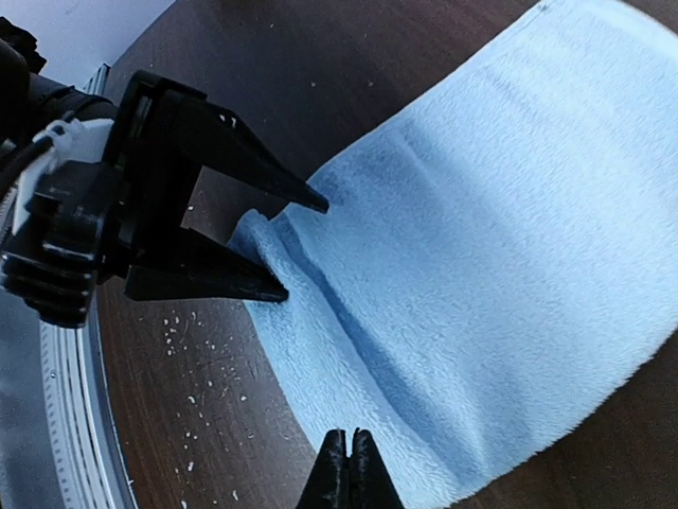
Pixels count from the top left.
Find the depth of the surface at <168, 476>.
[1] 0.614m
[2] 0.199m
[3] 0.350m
2
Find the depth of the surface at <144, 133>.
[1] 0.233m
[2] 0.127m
2
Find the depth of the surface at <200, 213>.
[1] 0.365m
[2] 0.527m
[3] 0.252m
3
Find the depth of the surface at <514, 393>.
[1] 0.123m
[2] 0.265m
1
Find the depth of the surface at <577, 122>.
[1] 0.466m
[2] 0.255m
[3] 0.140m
3
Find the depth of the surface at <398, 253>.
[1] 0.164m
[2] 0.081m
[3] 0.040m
1
